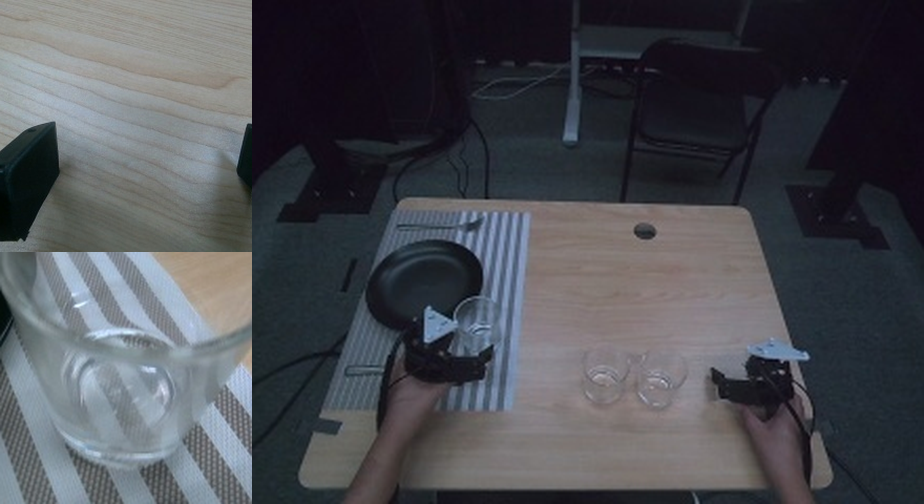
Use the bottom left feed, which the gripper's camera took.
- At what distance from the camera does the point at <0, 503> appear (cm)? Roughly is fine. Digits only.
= 13
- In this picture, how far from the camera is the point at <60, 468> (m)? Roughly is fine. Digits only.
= 0.14
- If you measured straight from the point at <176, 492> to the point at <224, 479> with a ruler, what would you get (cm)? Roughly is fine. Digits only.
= 2
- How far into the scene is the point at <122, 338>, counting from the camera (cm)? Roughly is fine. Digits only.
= 17
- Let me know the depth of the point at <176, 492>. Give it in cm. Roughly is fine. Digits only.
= 14
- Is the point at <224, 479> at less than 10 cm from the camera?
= No.
